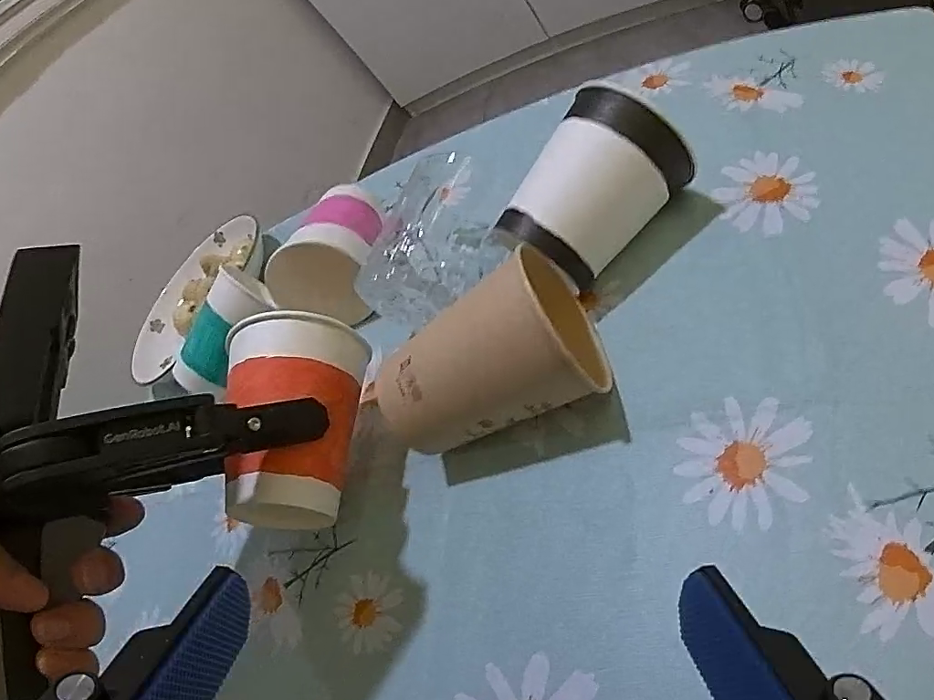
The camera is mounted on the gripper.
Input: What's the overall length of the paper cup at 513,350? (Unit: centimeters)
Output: 9.9 cm
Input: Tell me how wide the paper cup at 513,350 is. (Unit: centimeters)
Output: 5.6 cm
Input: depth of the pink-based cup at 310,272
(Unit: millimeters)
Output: 337 mm
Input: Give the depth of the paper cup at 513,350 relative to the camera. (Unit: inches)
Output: 8.1 in
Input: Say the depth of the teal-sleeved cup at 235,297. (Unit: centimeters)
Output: 36.8 cm
